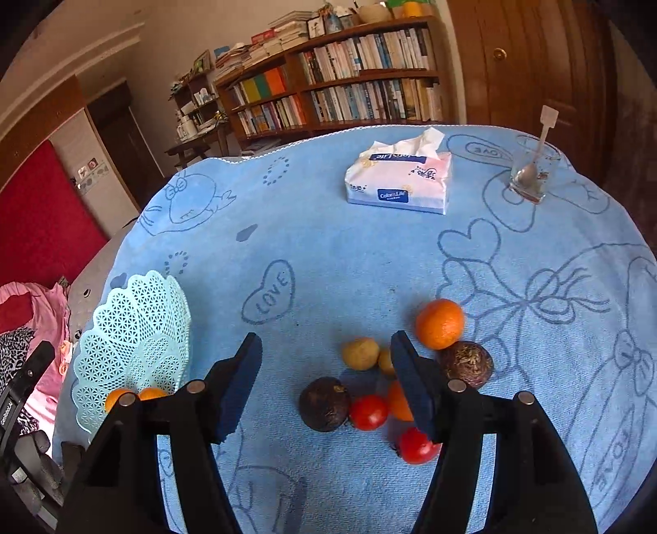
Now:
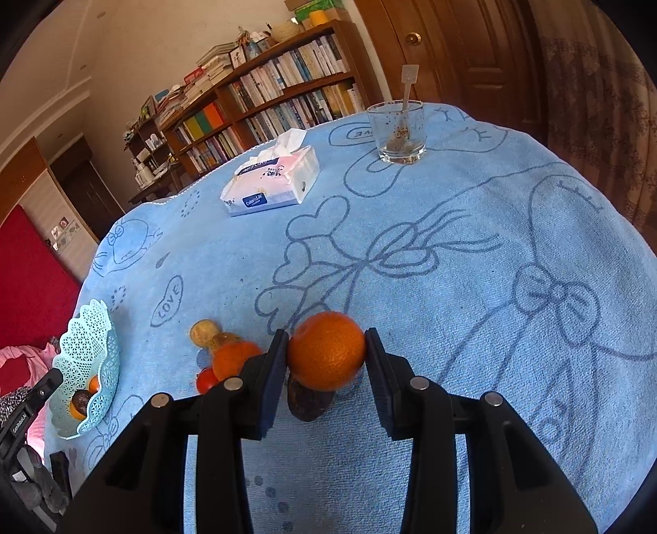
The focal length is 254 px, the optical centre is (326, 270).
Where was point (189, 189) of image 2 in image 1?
[272, 154]
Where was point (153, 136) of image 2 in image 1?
[203, 90]
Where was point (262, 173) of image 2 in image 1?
[409, 170]
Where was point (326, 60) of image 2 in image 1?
[410, 53]
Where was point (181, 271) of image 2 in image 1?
[287, 256]
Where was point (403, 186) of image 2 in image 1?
[540, 229]
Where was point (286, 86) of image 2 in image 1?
[362, 68]
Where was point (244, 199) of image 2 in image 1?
[380, 191]
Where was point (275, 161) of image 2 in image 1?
[422, 160]
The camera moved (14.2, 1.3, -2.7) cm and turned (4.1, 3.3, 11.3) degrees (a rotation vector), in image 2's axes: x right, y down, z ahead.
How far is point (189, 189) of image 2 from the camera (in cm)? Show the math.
In image 1: (272, 154)
Lens distortion: too large to triangulate
Depth ≈ 51.1 cm
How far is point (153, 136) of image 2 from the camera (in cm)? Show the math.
In image 1: (203, 90)
Lens distortion: too large to triangulate
Depth ≈ 180.1 cm
